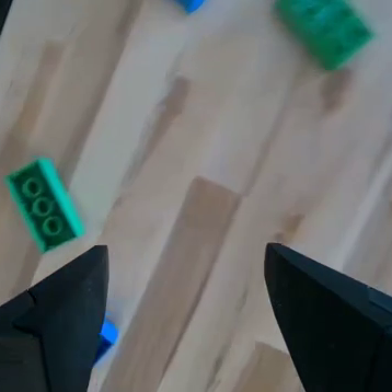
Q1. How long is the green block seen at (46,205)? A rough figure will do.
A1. 6 cm

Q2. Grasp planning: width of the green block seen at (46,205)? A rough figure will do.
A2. 4 cm

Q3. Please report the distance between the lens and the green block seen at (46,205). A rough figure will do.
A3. 27 cm

